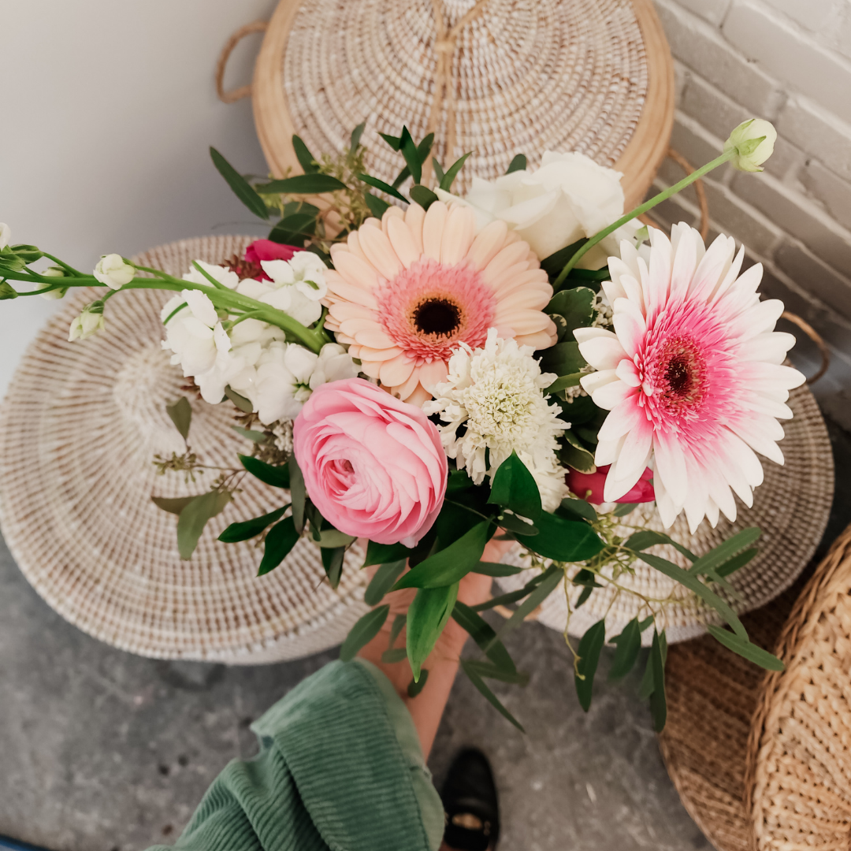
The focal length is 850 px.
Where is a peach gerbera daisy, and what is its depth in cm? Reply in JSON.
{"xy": [432, 294], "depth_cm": 35.0}
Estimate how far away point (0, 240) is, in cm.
28.6
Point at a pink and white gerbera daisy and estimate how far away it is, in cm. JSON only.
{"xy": [689, 376], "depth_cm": 31.1}
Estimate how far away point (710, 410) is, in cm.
31.1
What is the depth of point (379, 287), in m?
0.342
